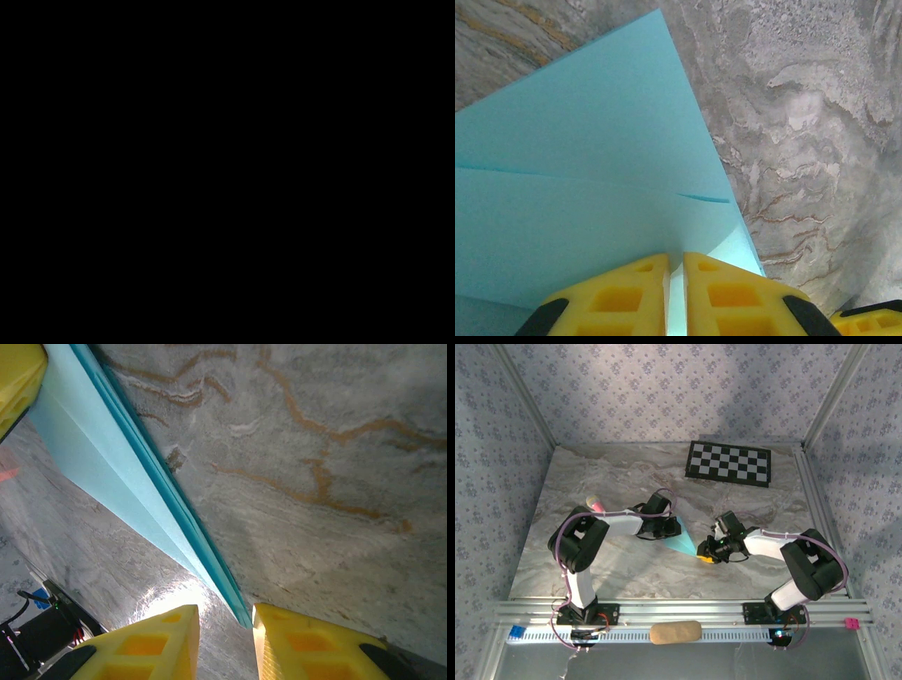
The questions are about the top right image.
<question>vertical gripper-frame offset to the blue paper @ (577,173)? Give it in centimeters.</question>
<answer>up by 3.8 cm</answer>
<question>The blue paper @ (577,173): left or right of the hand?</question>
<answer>left</answer>
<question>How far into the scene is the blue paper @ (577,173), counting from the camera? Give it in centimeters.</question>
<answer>roughly 7.2 cm</answer>
